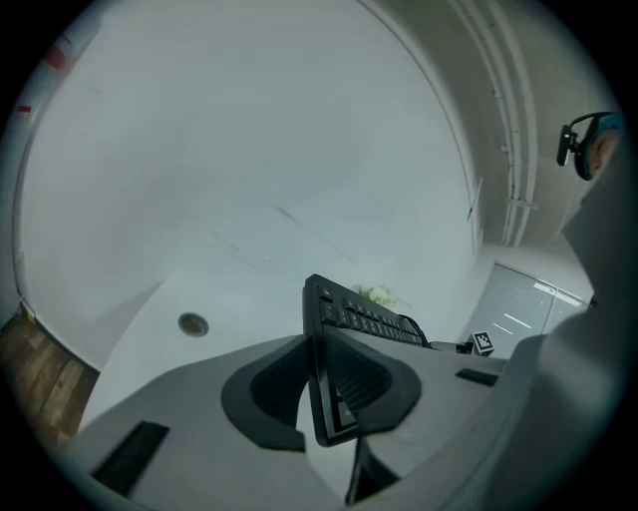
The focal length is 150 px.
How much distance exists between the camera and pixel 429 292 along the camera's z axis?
101.1 cm

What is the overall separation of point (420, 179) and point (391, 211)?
0.268 meters

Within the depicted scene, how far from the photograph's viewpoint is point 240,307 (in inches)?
15.46

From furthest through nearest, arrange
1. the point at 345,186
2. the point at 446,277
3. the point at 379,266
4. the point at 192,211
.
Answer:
1. the point at 446,277
2. the point at 379,266
3. the point at 345,186
4. the point at 192,211

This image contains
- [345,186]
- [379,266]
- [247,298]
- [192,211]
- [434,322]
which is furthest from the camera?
[434,322]

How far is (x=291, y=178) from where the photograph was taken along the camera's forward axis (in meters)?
0.366

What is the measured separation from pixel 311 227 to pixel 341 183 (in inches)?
6.51

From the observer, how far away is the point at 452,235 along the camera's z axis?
948 mm

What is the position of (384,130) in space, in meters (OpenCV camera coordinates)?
(0.238, -0.464, 0.435)

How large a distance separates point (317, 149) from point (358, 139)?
0.517ft

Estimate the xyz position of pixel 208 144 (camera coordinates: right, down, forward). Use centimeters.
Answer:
(-25.8, -26.0, 25.4)

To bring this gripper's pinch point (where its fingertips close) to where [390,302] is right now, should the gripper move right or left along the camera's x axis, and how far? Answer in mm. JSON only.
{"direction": "right", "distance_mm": 251}

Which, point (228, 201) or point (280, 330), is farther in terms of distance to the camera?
point (280, 330)

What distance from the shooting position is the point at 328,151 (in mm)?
383

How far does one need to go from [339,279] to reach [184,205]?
50.8 centimetres

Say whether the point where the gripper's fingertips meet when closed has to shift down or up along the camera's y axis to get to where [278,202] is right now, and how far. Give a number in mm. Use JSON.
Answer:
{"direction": "up", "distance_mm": 192}

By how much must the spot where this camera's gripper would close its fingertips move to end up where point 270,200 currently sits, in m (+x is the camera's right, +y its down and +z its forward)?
(-0.133, -0.195, 0.250)

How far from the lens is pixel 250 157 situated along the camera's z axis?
1.007 ft

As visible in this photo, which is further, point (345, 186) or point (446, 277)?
point (446, 277)

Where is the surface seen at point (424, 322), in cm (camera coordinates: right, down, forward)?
(99.8, 64.3, 120.1)

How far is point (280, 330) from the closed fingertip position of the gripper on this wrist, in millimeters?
433

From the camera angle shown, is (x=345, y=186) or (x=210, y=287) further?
(x=345, y=186)

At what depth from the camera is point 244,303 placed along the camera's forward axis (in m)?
0.397

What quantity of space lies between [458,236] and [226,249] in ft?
5.231

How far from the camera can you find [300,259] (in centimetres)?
44.2

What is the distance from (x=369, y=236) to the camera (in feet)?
1.776

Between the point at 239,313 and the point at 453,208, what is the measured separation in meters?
1.372
